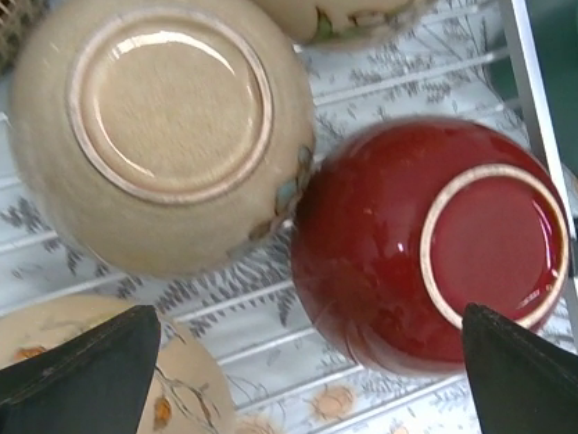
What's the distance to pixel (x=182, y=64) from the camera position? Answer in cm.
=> It's 16.3cm away.
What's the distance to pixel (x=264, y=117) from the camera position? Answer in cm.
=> It's 16.8cm away.
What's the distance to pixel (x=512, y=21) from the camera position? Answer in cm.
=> It's 23.4cm away.
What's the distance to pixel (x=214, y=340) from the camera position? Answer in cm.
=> It's 27.0cm away.
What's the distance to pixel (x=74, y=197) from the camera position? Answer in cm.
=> It's 16.3cm away.
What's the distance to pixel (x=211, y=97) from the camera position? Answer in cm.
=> It's 16.5cm away.
